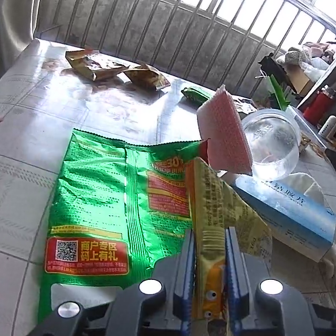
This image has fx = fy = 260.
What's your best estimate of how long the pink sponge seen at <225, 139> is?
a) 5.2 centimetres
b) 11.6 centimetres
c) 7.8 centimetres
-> c)
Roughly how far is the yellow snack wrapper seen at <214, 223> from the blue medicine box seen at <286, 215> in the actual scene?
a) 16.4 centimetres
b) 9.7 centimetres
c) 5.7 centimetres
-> a)
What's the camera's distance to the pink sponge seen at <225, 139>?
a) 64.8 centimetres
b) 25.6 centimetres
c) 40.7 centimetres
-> b)
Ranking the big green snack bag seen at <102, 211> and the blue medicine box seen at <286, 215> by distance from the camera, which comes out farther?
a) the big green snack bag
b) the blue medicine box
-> b)
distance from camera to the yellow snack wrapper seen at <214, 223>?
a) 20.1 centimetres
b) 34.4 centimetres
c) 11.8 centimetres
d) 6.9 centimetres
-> c)
